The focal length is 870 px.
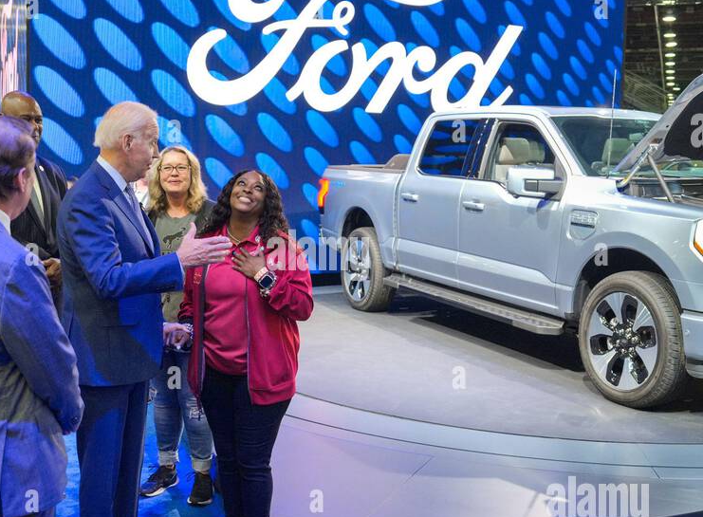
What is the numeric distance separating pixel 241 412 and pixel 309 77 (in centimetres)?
664

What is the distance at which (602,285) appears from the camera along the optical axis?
17.5ft

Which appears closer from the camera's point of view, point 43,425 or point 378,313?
point 43,425

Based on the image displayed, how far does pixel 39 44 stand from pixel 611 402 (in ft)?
18.5

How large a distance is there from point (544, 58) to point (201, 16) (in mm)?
4717

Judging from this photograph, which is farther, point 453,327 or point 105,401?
point 453,327

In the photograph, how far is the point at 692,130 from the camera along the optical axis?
5.29 metres

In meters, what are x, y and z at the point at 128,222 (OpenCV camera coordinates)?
(-0.77, -0.12, 3.01)

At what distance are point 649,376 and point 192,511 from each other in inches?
106

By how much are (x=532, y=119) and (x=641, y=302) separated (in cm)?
174

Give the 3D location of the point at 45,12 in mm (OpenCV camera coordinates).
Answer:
(-2697, -2157, 7696)

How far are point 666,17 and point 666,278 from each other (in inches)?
940

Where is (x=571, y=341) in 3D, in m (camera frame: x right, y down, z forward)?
(1.76, 0.67, 7.04)

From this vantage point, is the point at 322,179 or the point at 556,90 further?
the point at 556,90

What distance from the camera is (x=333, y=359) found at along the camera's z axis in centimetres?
618

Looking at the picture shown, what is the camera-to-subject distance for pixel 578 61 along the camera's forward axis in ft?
38.5

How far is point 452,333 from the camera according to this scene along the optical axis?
723 centimetres

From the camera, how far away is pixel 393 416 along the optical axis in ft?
15.9

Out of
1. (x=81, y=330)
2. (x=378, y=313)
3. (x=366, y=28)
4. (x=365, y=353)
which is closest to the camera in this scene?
(x=81, y=330)

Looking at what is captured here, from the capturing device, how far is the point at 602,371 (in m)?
5.33

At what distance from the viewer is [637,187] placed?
5.39 meters

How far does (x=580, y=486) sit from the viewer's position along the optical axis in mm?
3856

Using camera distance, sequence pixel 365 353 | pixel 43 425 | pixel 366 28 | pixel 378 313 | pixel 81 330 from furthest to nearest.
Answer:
1. pixel 366 28
2. pixel 378 313
3. pixel 365 353
4. pixel 81 330
5. pixel 43 425
